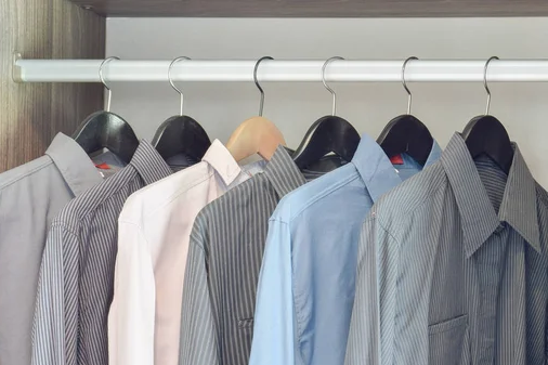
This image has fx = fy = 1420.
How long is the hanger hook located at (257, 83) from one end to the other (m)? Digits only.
0.08
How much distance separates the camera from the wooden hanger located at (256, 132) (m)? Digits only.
1.95
